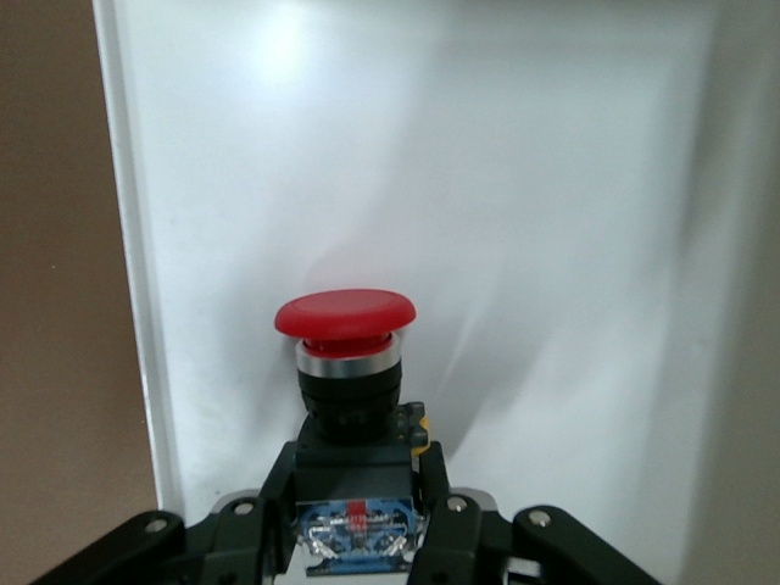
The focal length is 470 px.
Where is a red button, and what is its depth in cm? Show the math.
Location: (345, 316)
Endpoints: (279, 330), (414, 315)
Apparent size = sqrt((414 - 279)**2 + (330 - 315)**2) = 136 px
Physical size ~ 4.3 cm
Distance = focal length * physical size / apparent size = 470 * 4.3 / 136 = 14.9 cm
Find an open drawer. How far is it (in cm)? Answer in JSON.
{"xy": [512, 183], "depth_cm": 17.7}
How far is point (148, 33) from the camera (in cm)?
15.9
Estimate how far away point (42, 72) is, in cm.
17.3
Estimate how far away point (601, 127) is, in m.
0.17
